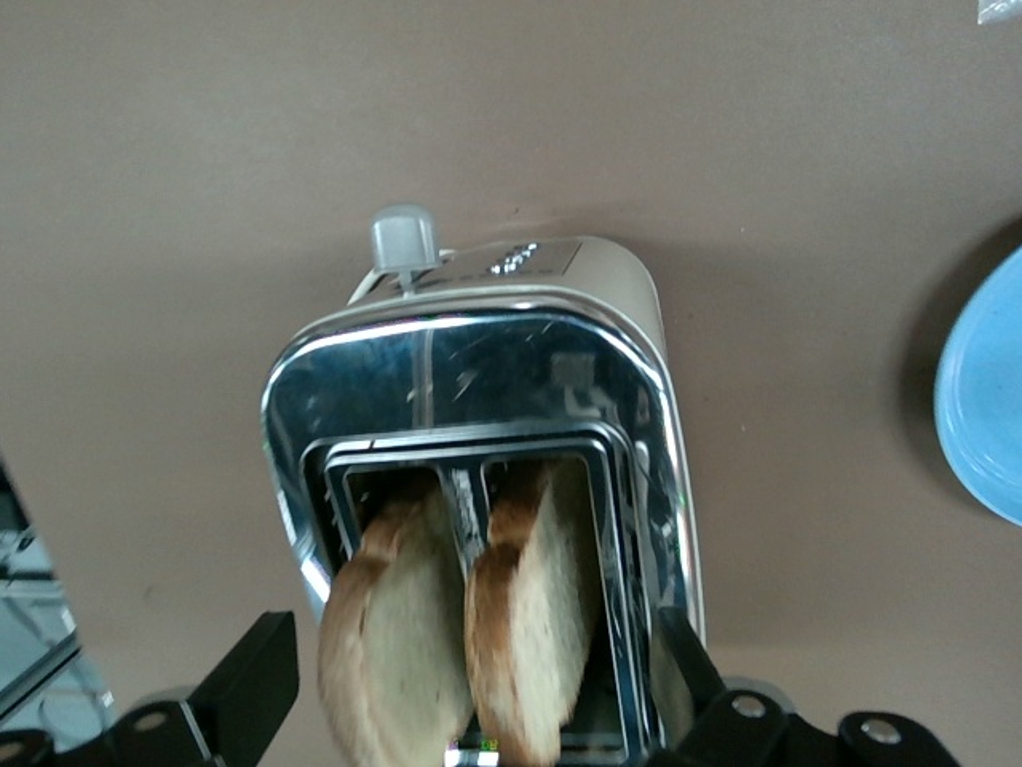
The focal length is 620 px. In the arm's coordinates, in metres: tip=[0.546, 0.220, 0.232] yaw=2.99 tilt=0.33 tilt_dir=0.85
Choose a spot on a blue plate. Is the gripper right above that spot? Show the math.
Blue plate: pixel (978, 403)
Where the gripper would land: (510, 523)
Offset right in the picture ≈ 0.232 m
Offset up in the picture ≈ -0.019 m (measured in the arm's xy plane; from this camera angle, the point appears above the landing spot)
Picture right, in the arm's axes = (cos(yaw), sin(yaw)) = (cos(2.99), sin(2.99)) = (-0.989, 0.151)
Picture up, in the arm's axes = (-sin(yaw), cos(yaw)) = (-0.151, -0.989)
Move = offset right · picture right + offset up · picture up = 0.232 · (-0.989, 0.151) + (-0.019) · (-0.151, -0.989) = (-0.227, 0.054) m
Goal = tip + move = (0.546, 0.220) + (-0.227, 0.054) = (0.319, 0.274) m
Distance to move = √((-0.227)² + 0.054²) = 0.233 m
Lined up (within 0.02 m)? 0.233 ≥ 0.02, so no
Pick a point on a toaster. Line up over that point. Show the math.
Toaster: pixel (467, 363)
Where the gripper would land: (510, 523)
Offset right in the picture ≈ -0.014 m
Offset up in the picture ≈ 0.053 m
Picture right, in the arm's axes = (cos(yaw), sin(yaw)) = (cos(2.99), sin(2.99)) = (-0.989, 0.151)
Picture up, in the arm's axes = (-sin(yaw), cos(yaw)) = (-0.151, -0.989)
Move = offset right · picture right + offset up · picture up = -0.014 · (-0.989, 0.151) + 0.053 · (-0.151, -0.989) = (0.006, -0.055) m
Goal = tip + move = (0.546, 0.220) + (0.006, -0.055) = (0.552, 0.165) m
Distance to move = √(0.006² + (-0.055)²) = 0.055 m
Lined up to begin with (within 0.02 m)? 0.055 ≥ 0.02, so no
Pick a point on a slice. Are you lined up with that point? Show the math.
Slice: pixel (395, 695)
Where the gripper would land: (510, 523)
Offset right in the picture ≈ -0.038 m
Offset up in the picture ≈ -0.060 m
Picture right, in the arm's axes = (cos(yaw), sin(yaw)) = (cos(2.99), sin(2.99)) = (-0.989, 0.151)
Picture up, in the arm's axes = (-sin(yaw), cos(yaw)) = (-0.151, -0.989)
Move = offset right · picture right + offset up · picture up = -0.038 · (-0.989, 0.151) + (-0.060) · (-0.151, -0.989) = (0.047, 0.054) m
Goal = tip + move = (0.546, 0.220) + (0.047, 0.054) = (0.593, 0.274) m
Distance to move = √(0.047² + 0.054²) = 0.072 m
Lined up (within 0.02 m)? 0.072 ≥ 0.02, so no
